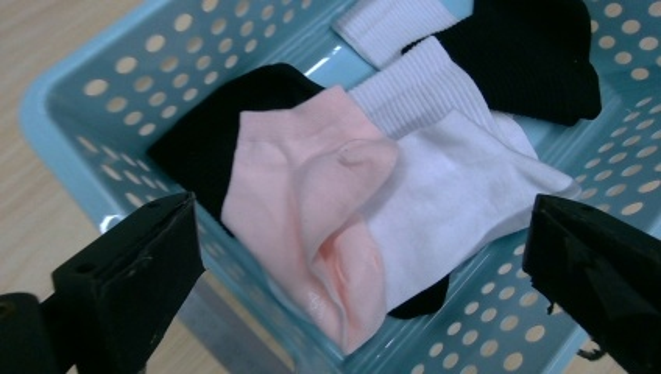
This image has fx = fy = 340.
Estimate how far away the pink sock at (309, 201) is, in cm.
18.2
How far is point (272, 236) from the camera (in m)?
0.182
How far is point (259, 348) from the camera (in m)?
0.119
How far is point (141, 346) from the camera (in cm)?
6.6
